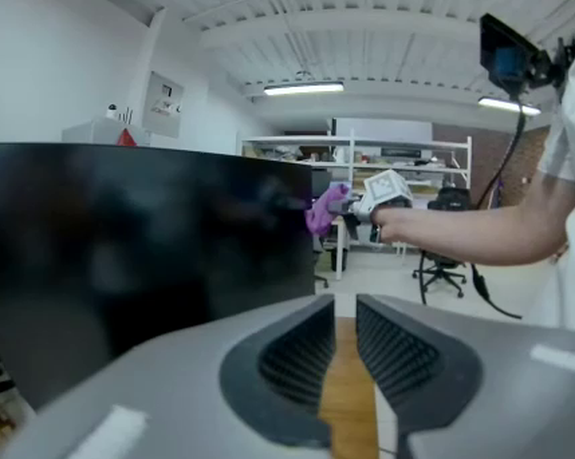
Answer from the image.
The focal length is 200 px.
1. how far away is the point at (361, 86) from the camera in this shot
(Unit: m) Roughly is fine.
2.5 metres
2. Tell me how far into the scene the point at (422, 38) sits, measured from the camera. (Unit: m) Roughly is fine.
1.3 metres
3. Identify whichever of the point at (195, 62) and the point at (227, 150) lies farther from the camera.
the point at (227, 150)
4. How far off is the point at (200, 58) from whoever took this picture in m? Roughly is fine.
1.8 metres
